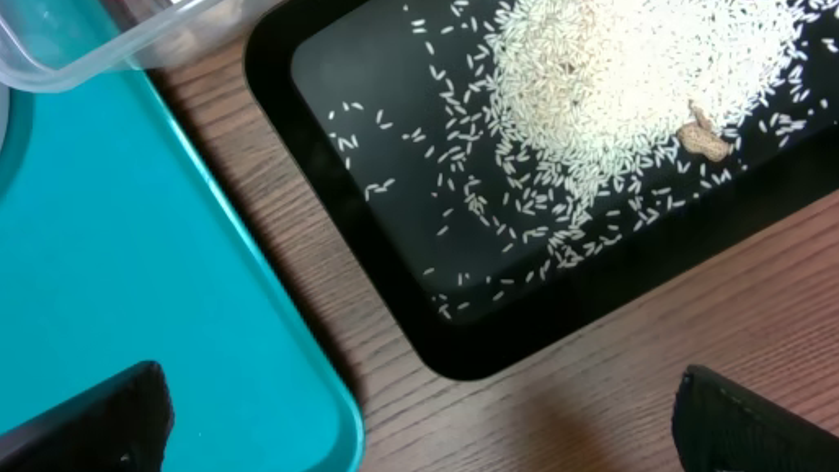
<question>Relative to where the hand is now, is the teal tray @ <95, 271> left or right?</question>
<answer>Left for the teal tray @ <95, 271>.</answer>
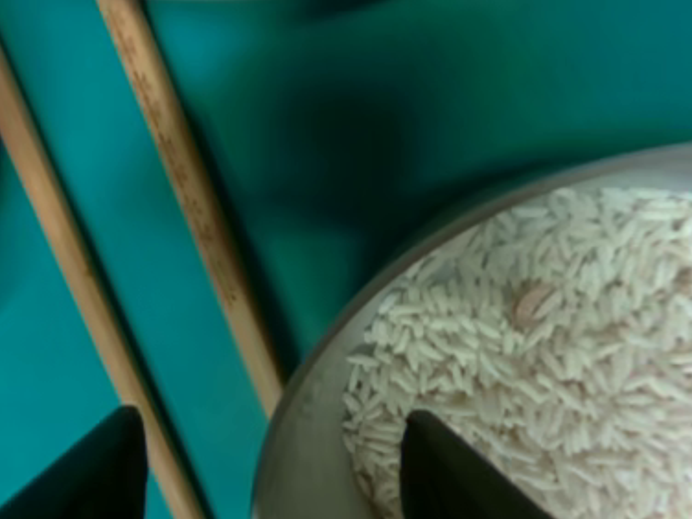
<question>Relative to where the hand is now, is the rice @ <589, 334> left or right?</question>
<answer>Right for the rice @ <589, 334>.</answer>
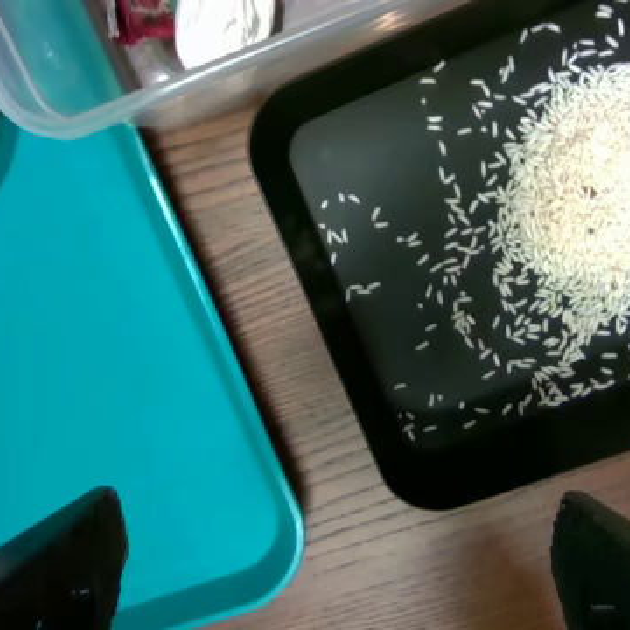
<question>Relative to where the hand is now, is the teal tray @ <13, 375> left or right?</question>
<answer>Left for the teal tray @ <13, 375>.</answer>
